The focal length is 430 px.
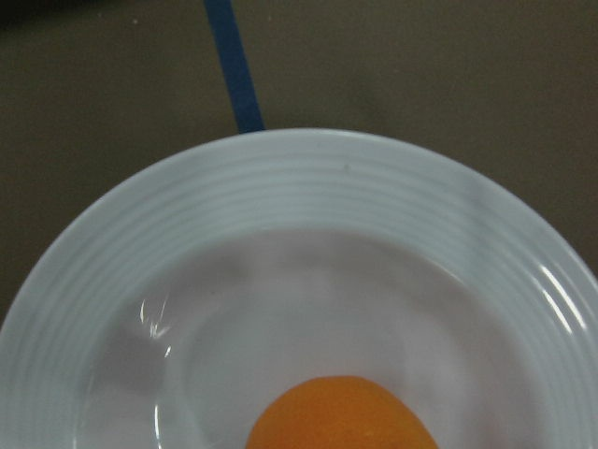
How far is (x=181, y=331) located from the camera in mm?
161

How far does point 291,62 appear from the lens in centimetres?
16.8

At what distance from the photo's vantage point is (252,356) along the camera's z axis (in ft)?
0.550

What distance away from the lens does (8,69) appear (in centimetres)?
17.3

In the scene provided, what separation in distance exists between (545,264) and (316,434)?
88mm

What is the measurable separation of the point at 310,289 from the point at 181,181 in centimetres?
6.2

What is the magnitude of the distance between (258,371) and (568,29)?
0.175m

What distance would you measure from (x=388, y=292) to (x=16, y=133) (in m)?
0.160

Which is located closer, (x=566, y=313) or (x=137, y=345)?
(x=566, y=313)

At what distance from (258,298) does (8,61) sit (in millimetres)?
138

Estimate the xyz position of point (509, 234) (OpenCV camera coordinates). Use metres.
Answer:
(0.065, 0.002, 0.134)

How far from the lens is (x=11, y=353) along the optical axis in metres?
0.145

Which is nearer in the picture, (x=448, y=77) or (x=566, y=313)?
(x=566, y=313)

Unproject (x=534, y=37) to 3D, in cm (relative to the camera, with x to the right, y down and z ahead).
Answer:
(8.9, -7.1, 16.3)

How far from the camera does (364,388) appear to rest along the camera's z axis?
153mm

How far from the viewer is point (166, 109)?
17.1 cm

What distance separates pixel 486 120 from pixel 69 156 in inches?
6.49

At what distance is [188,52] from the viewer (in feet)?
0.554

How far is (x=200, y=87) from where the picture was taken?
17.0 cm

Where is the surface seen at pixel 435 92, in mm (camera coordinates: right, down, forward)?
(52, -51, 166)

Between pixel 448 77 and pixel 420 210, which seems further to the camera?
pixel 448 77
